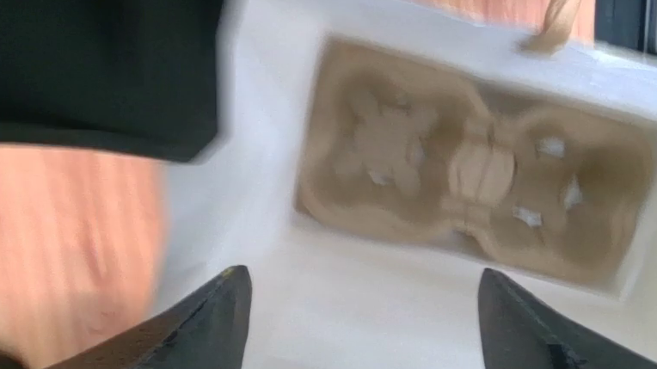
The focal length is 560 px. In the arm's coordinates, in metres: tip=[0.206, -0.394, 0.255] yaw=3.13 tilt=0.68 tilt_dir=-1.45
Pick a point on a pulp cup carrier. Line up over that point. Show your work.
Pulp cup carrier: pixel (475, 163)
Where the gripper would land: (403, 172)
Error right in the image ≈ 0.048 m
Error up in the image ≈ 0.007 m
Image right, in the arm's axes = (cos(yaw), sin(yaw)) = (cos(3.13), sin(3.13)) = (-1.000, 0.012)
Image up, in the arm's axes = (-sin(yaw), cos(yaw)) = (-0.012, -1.000)
Move = error right * image right + error up * image up = 0.048 * (-1.000, 0.012) + 0.007 * (-0.012, -1.000) = (-0.048, -0.006) m
Goal = tip + move = (0.206, -0.394) + (-0.048, -0.006) = (0.158, -0.400) m
Length of the move = sqrt((-0.048)^2 + (-0.006)^2) = 0.048 m
Lined up to begin with (within 0.02 m)? 0.048 >= 0.02, so no
